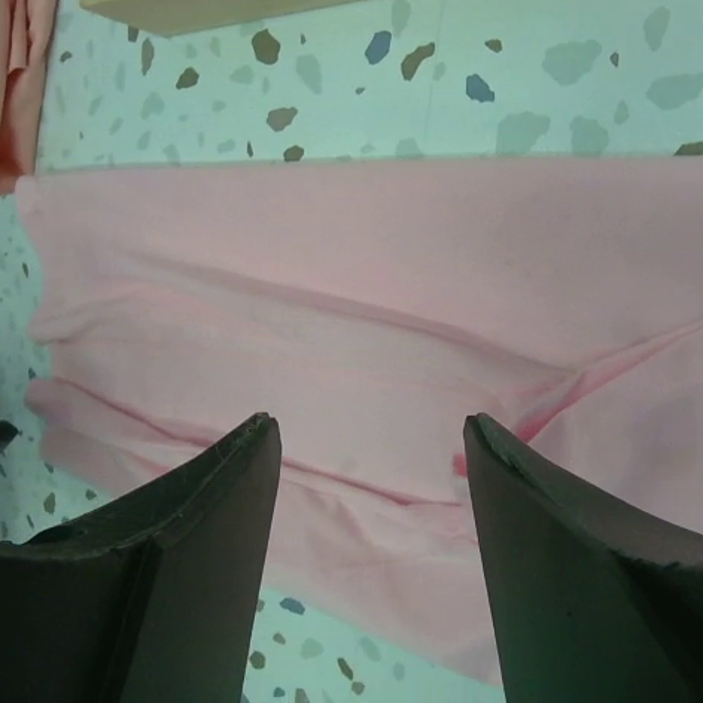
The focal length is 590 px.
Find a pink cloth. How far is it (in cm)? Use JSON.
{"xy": [636, 312], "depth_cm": 23.1}
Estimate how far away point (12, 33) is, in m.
0.393
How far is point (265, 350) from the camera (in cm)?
33.9
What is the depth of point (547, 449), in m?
0.259
